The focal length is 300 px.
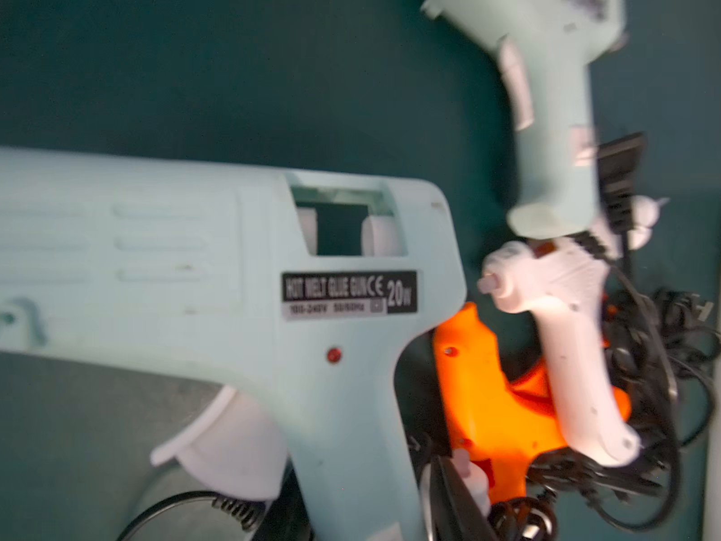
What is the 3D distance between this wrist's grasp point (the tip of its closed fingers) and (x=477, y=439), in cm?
6.1

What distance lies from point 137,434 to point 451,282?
0.127 meters

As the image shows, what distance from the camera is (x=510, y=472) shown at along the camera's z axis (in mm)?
133

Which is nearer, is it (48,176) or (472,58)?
(48,176)

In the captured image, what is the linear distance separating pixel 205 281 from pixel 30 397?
9.9 cm

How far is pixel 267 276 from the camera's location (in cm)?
6.7

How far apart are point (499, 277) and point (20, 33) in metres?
0.178

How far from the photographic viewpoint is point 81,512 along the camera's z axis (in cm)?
11.5

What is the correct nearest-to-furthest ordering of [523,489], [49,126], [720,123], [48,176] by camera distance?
1. [48,176]
2. [49,126]
3. [523,489]
4. [720,123]

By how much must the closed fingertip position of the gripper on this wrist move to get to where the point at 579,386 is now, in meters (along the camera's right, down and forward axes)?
(0.087, -0.010, 0.029)

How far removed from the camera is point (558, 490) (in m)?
0.131

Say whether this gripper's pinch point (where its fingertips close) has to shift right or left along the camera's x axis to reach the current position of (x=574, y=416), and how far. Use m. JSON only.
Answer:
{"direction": "right", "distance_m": 0.086}

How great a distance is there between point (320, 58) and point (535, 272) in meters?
0.119

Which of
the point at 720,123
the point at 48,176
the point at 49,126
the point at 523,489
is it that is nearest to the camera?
the point at 48,176

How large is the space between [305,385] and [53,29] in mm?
127

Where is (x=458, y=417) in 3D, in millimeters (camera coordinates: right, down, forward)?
(44, 62, 130)

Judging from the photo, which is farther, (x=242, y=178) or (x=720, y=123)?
(x=720, y=123)

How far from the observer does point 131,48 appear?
0.108 meters

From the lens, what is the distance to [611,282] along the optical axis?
13.3 centimetres

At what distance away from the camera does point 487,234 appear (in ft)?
0.485

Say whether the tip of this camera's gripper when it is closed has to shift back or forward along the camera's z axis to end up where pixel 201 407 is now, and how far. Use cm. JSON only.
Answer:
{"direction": "forward", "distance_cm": 3.0}

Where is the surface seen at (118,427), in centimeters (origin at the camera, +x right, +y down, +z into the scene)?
(-8.9, 5.4, 11.5)

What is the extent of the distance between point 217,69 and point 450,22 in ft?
0.312

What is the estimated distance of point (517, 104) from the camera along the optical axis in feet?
0.397

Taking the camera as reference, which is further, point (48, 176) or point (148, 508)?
point (148, 508)

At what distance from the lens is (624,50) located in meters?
0.157

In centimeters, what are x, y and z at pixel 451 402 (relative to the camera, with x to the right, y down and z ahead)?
(4.1, 5.6, 13.1)
